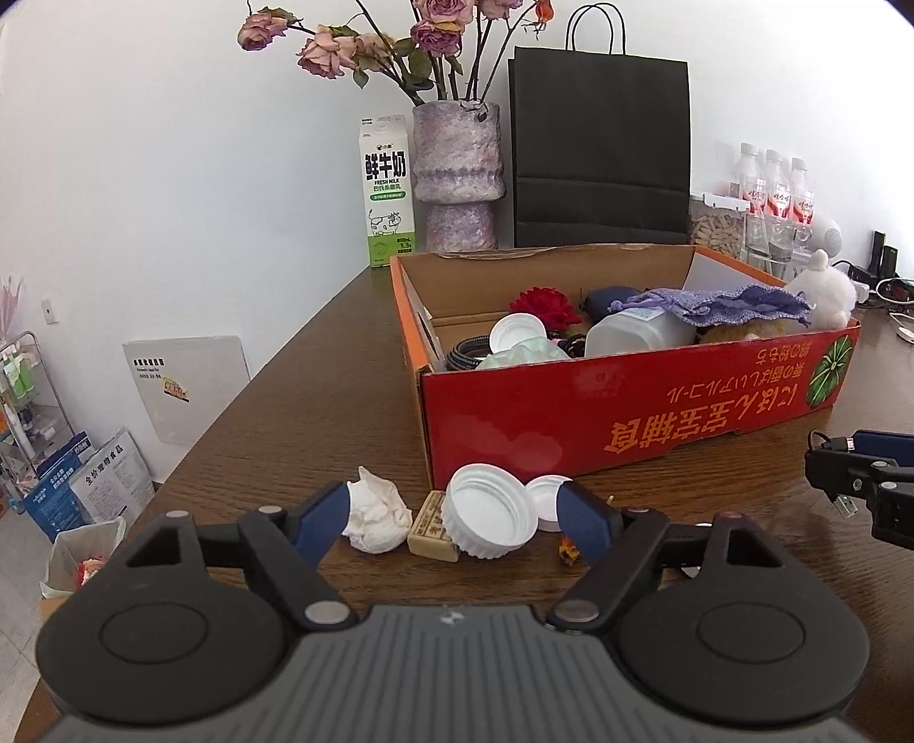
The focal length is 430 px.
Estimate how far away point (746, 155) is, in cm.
51.2
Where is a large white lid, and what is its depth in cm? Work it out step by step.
Pixel: (492, 518)
Endpoints: (452, 477), (521, 546)
Apparent size = √((521 − 452)² + (546 − 477)²) = 98 px
Actual size ≈ 4.0 cm
Distance = focal length × actual size / apparent size = 430 × 4.0 / 98 = 17.6 cm
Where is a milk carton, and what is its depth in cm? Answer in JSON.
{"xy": [386, 192], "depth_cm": 57.5}
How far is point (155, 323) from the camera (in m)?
0.846
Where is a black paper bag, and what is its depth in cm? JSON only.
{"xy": [600, 149], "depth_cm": 50.0}
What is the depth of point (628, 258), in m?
0.394
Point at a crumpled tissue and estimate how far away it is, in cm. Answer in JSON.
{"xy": [377, 515], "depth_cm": 17.4}
